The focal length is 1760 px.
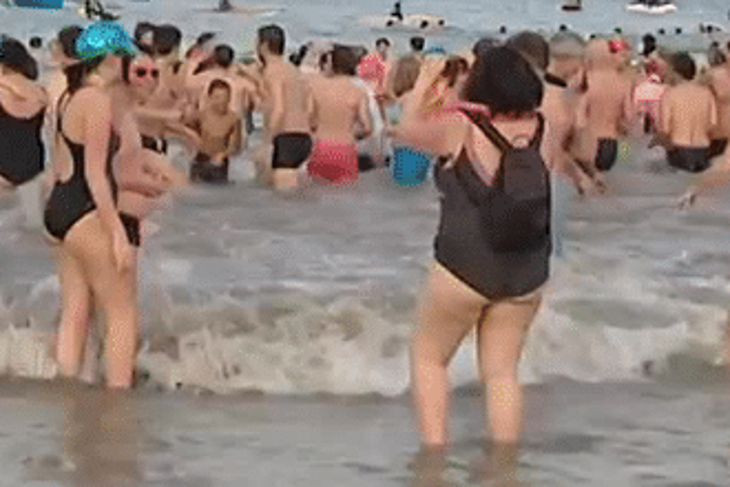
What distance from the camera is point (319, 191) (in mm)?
13603

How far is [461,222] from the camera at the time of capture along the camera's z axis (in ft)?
19.0

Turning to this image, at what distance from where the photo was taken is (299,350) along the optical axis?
8.12m

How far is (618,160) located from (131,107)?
32.6 feet

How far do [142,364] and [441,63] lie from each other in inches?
120

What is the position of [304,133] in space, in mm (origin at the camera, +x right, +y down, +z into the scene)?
(-476, -856, 13719)

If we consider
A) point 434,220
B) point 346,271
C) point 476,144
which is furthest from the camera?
point 434,220

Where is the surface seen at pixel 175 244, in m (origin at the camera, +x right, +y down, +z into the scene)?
(-1.19, 0.01, 11.07)

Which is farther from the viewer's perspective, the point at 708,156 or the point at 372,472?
the point at 708,156

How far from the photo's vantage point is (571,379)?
315 inches

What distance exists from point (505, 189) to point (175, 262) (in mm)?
4953

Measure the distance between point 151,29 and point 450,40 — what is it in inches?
1673

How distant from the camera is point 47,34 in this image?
46.9m

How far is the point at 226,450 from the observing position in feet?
21.2

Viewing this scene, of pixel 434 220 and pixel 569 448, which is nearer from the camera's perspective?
pixel 569 448

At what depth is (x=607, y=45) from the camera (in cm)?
1563

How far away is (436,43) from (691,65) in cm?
3574

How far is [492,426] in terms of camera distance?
250 inches

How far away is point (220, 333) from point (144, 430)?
1649mm

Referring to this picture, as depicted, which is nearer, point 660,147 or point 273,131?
point 273,131

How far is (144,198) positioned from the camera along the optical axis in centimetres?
698

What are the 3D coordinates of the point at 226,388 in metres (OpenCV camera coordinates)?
(-0.60, 0.63, 7.64)

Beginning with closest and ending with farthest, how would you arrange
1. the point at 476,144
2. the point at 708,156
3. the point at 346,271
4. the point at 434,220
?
the point at 476,144 → the point at 346,271 → the point at 434,220 → the point at 708,156
